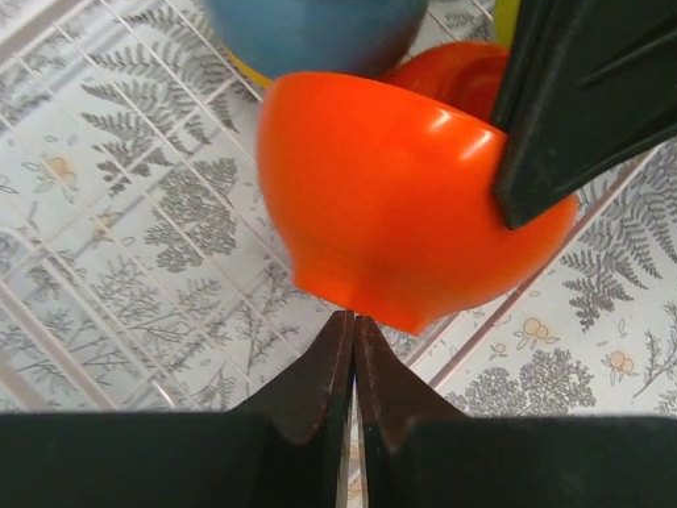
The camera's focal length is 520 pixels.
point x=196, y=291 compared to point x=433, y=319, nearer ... point x=433, y=319
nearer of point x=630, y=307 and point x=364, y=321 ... point x=364, y=321
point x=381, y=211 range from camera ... 13.7 centimetres
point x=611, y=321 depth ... 31.9 centimetres
